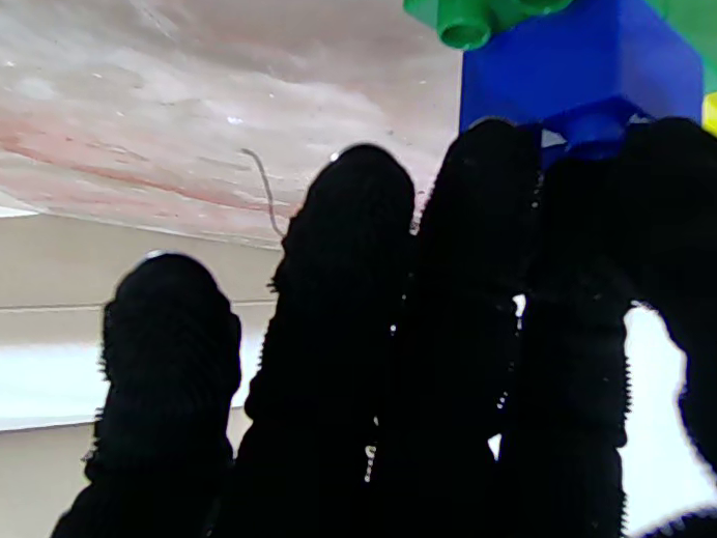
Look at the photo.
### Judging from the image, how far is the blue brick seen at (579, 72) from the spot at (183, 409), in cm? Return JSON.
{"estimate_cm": 8.7}

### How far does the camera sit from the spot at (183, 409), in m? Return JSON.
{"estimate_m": 0.099}

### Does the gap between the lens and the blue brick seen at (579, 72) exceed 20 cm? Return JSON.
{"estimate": false}

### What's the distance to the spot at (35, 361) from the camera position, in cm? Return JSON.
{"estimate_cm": 38.4}

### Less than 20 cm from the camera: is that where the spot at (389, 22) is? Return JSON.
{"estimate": true}

